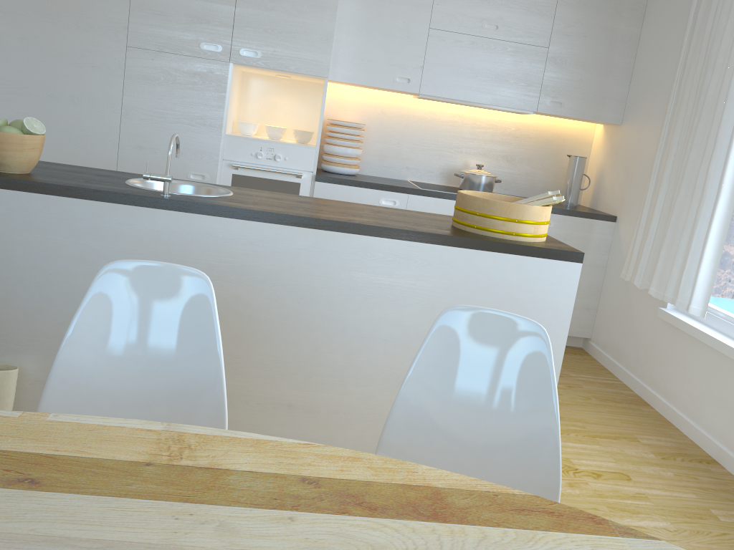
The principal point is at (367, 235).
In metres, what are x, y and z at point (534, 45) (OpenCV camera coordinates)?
(1.09, -1.24, 4.14)

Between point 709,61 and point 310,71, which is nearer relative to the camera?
point 709,61

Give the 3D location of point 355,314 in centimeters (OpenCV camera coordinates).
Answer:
(-4, 28, 228)

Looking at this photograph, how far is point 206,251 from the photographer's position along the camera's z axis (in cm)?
219

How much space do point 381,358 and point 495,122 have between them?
276 centimetres

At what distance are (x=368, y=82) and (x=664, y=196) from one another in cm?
191

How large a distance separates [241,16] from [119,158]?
113 centimetres

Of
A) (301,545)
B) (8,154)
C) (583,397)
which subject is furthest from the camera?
(583,397)

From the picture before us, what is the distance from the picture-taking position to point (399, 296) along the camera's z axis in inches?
89.9

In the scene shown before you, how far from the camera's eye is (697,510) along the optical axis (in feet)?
8.16

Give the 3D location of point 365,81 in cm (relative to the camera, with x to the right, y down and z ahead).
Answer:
(-1, -99, 409)

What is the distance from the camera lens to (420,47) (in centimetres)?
408

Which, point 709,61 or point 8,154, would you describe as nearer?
point 8,154

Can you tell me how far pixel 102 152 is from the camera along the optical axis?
151 inches

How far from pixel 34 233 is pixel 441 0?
114 inches

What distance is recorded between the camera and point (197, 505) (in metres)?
0.89

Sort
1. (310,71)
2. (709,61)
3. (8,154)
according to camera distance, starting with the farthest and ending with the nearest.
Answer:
(310,71)
(709,61)
(8,154)

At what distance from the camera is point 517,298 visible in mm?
2322

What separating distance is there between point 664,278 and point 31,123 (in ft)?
9.95

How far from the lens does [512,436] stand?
1473 millimetres

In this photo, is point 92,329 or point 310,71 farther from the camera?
point 310,71

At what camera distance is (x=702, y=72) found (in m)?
3.33

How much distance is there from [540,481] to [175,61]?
10.6 feet
